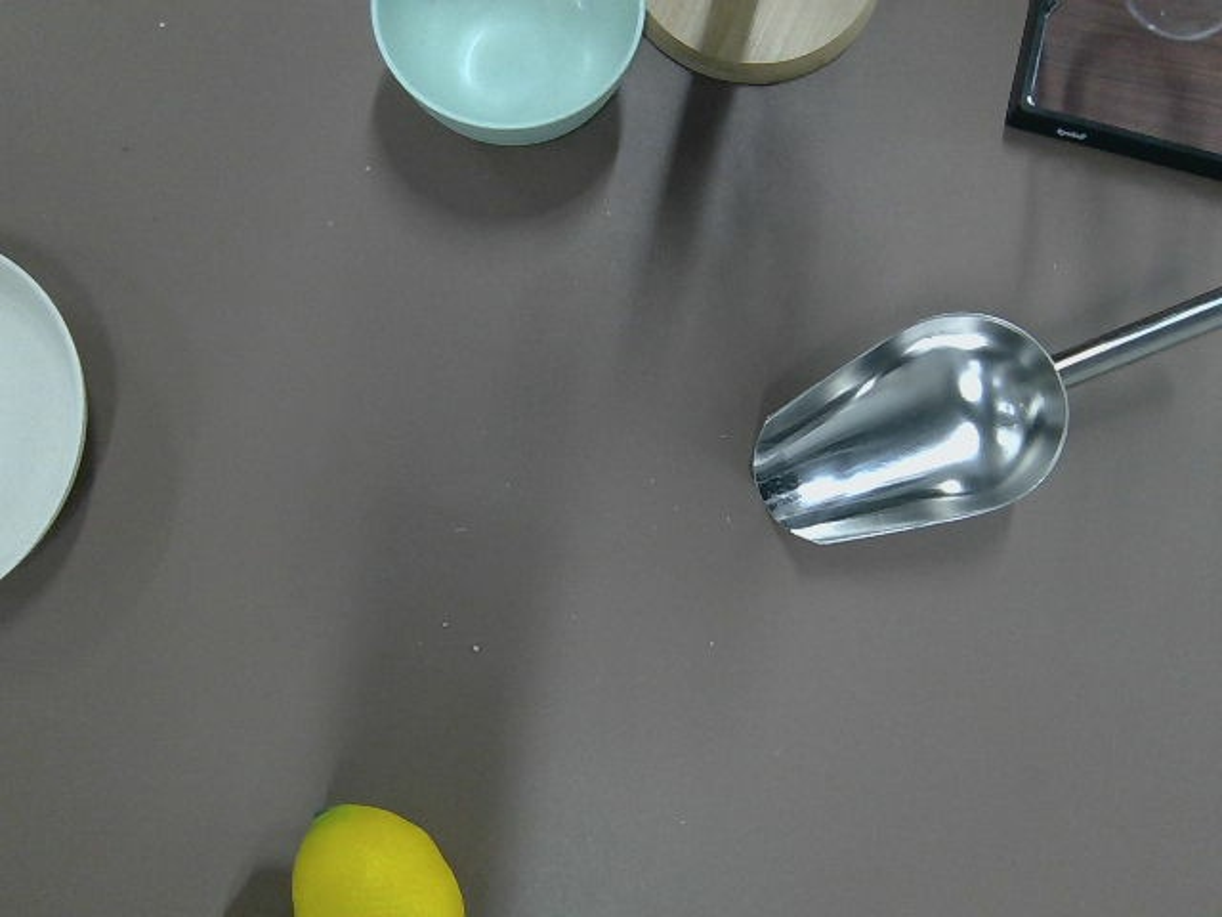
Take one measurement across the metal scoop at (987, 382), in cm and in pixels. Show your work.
Actual size ≈ 9.1 cm
Endpoints: (969, 314), (1018, 496)
Size in pixels = √((1018 - 969)² + (496 - 314)²) = 188 px
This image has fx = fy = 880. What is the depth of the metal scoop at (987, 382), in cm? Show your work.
Depth = focal length · actual size / size in pixels = 880 · 9.1 / 188 = 42.6 cm
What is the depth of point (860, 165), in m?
0.481
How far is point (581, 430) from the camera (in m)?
0.456
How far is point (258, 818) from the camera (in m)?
0.425
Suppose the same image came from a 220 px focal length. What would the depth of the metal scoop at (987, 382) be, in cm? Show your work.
Depth = focal length · actual size / size in pixels = 220 · 9.1 / 188 = 10.6 cm
